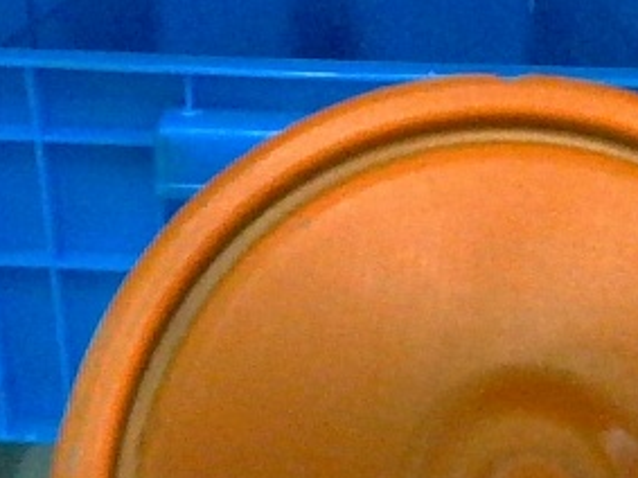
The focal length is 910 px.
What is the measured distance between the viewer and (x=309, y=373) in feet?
0.34

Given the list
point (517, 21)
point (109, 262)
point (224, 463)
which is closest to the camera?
point (224, 463)

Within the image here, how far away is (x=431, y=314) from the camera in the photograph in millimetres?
106

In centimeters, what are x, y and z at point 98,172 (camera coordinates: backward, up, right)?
(-30.8, 2.3, -7.5)

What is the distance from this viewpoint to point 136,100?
29.2cm

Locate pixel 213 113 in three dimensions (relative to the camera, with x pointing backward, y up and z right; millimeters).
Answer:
(-290, 40, -34)

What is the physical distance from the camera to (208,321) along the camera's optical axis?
4.24 inches

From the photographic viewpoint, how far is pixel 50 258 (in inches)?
12.62

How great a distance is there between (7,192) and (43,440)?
0.10 meters

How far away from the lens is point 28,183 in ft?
1.02

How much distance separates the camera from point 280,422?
10.3 cm

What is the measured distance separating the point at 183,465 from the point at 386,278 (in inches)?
1.21

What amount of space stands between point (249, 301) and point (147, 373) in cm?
1.4

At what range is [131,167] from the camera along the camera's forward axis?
0.31m

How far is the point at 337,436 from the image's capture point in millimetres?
103

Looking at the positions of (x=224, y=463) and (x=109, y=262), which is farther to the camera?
(x=109, y=262)

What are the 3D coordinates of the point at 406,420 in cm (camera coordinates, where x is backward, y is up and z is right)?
(-10.3, -2.0, 1.0)

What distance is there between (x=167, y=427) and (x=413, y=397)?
27 millimetres

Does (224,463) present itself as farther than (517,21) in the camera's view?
No

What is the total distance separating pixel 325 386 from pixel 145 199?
8.57 inches

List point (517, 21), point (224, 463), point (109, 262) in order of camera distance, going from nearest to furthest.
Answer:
point (224, 463), point (109, 262), point (517, 21)
